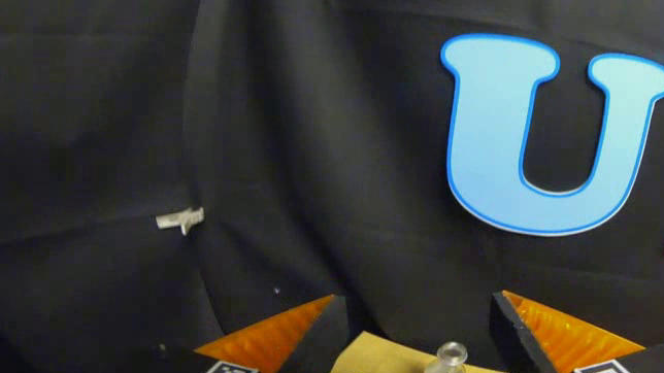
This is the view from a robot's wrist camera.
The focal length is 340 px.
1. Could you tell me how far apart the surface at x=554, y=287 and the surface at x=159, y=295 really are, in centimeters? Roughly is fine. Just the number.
79
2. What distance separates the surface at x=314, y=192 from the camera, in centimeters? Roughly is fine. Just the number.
57
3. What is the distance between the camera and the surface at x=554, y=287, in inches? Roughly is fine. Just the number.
16
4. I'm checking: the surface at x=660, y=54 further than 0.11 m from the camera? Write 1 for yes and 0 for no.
1
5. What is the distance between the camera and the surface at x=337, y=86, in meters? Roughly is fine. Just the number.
0.50
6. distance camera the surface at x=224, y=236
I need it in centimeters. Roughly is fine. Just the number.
71
